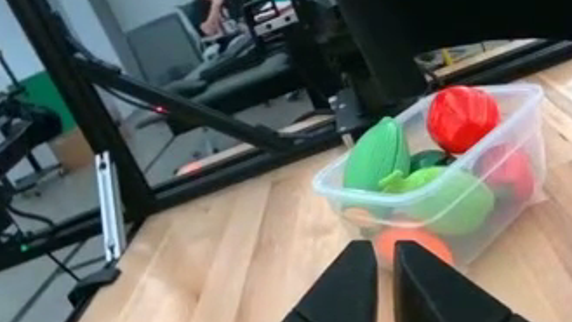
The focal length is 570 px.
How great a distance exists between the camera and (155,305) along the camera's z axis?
55.9 cm

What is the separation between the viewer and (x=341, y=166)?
44.3 cm

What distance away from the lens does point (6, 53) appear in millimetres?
4533

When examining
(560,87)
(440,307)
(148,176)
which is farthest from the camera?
(148,176)

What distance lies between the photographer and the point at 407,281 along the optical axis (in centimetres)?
9.0

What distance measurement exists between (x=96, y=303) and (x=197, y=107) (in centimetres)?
29.6

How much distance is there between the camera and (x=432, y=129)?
454 millimetres

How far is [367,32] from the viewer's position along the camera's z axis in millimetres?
210

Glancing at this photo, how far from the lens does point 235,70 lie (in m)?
1.282

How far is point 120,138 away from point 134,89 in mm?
75

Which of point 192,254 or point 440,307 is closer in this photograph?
point 440,307

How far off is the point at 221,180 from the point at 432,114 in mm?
416

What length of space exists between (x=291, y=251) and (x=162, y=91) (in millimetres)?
362

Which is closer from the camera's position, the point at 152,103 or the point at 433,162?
the point at 433,162

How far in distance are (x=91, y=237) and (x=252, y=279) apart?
421mm

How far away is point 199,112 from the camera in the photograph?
0.785 metres

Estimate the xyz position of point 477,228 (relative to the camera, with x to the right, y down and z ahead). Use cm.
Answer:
(13.6, 4.8, 38.5)

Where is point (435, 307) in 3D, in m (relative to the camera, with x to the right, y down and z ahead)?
(0.021, 0.021, 0.077)

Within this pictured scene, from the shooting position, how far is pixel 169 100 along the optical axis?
78.5cm

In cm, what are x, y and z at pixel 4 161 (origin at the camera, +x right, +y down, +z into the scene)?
(-40.6, 0.0, 84.5)

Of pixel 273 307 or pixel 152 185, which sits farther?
pixel 152 185

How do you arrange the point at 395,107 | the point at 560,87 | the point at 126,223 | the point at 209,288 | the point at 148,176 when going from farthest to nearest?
the point at 148,176 → the point at 126,223 → the point at 395,107 → the point at 560,87 → the point at 209,288

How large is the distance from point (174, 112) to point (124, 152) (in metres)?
0.093
